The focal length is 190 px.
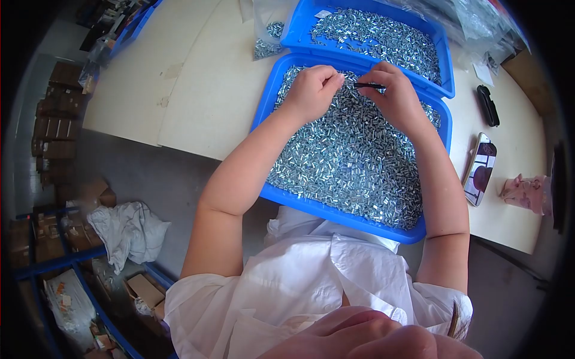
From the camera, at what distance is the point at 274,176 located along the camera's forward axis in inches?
13.97

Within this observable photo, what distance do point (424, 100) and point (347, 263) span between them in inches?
13.47

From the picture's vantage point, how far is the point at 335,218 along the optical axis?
321mm

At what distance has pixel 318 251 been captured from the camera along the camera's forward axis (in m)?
0.27

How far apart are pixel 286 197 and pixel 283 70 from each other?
0.26 m

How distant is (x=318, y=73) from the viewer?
0.727 ft

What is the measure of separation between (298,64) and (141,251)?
6.226 feet

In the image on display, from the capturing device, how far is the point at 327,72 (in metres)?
0.23

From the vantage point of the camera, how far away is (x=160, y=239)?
1.42 meters

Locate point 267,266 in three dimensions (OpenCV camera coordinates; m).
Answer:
(-0.020, 0.100, 0.218)

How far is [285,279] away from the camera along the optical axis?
0.695 ft

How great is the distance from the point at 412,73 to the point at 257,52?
0.35 m

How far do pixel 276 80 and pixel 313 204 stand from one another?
25.4 cm

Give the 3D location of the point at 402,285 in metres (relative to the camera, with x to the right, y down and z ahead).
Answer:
(0.142, 0.118, 0.165)

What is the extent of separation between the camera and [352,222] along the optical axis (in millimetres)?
312

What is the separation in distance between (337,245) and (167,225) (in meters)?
1.67

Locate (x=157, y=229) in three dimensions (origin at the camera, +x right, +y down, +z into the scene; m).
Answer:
(-1.183, 0.400, 1.407)

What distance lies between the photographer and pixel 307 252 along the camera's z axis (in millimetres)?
262
